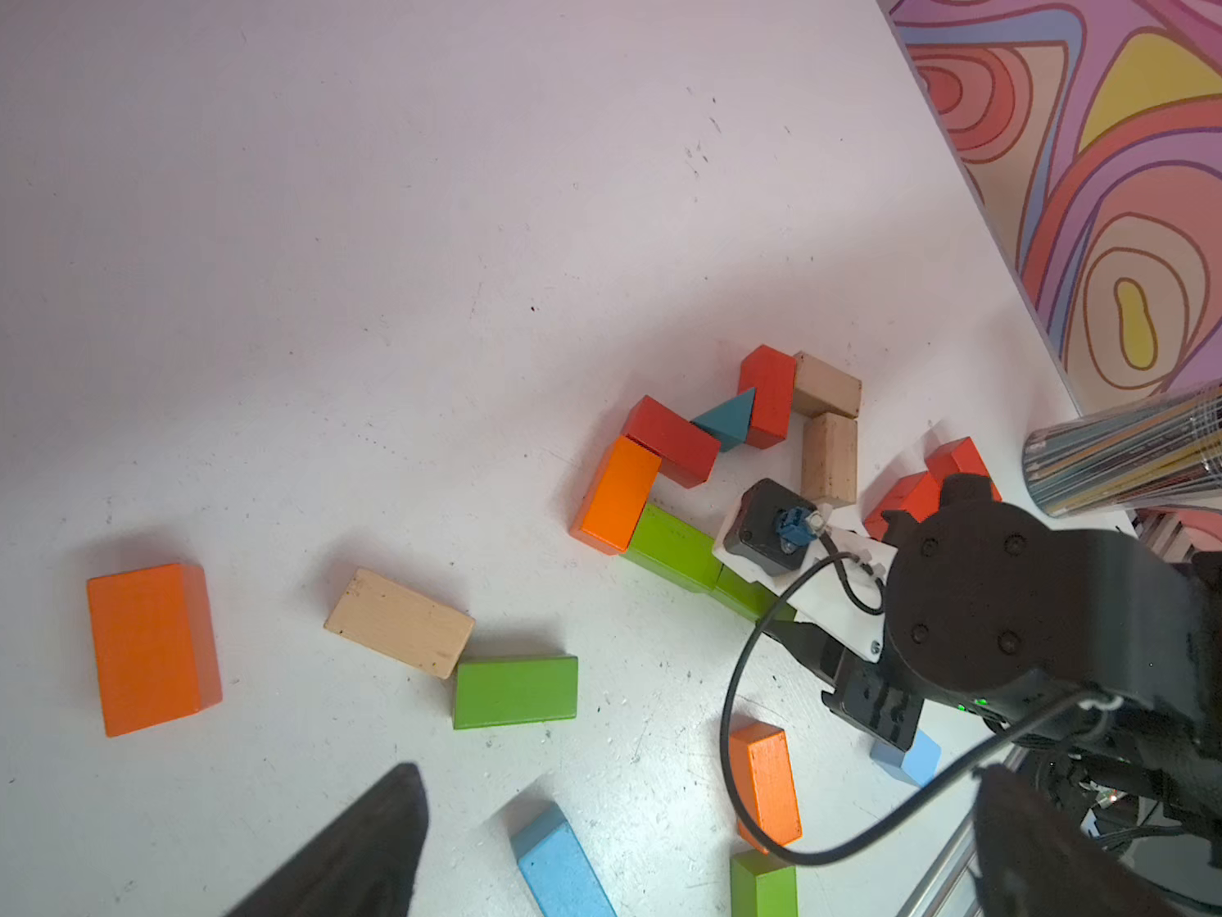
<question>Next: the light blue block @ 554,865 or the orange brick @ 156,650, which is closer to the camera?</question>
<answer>The orange brick, I think.</answer>
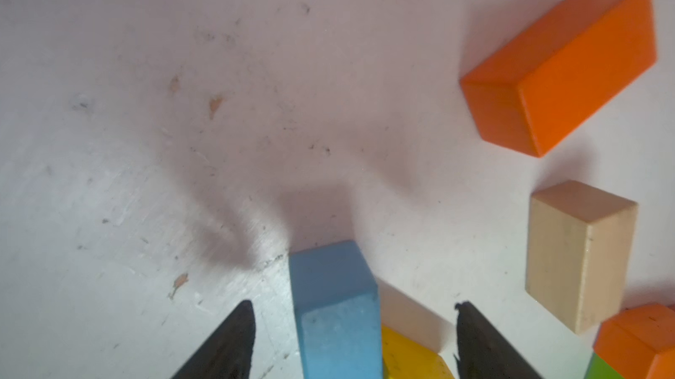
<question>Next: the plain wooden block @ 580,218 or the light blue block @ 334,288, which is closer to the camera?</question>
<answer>The light blue block, I think.</answer>
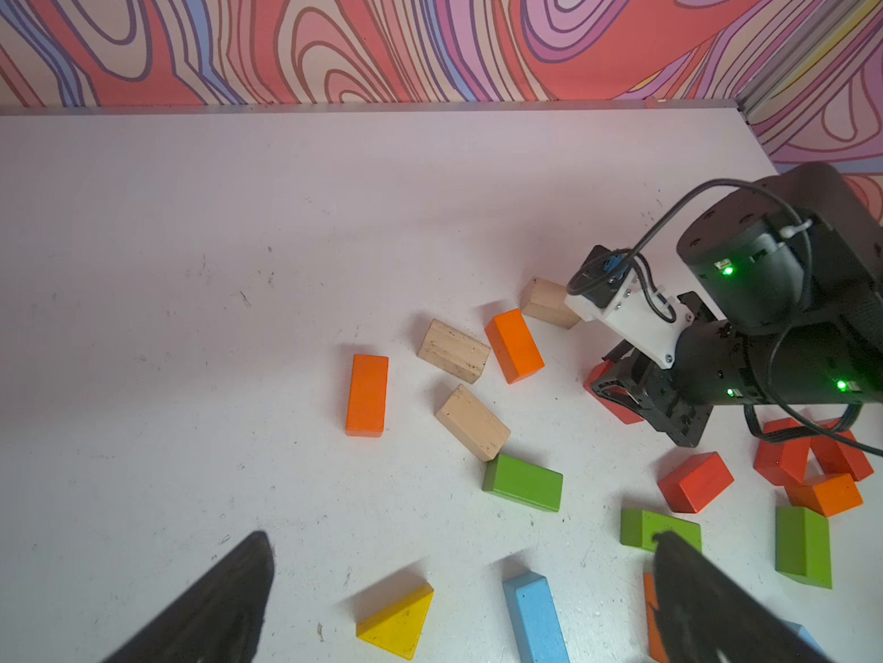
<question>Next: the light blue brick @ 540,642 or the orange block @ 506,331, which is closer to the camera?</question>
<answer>The light blue brick, I think.</answer>
